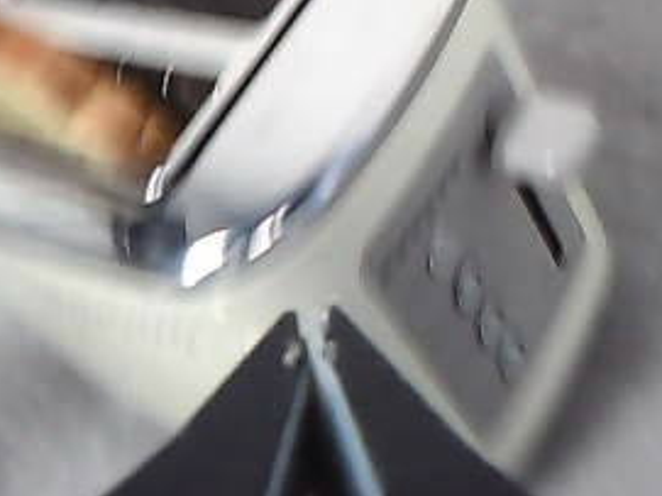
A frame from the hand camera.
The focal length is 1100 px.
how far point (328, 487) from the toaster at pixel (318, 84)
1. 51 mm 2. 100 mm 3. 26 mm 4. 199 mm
4
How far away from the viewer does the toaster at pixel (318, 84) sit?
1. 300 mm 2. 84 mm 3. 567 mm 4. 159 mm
1
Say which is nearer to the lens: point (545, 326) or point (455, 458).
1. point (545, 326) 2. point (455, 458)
2
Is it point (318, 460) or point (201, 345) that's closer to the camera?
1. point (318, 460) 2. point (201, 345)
1
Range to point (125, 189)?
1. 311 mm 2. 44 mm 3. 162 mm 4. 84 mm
1
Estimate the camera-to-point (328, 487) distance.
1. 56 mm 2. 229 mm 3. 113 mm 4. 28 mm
3
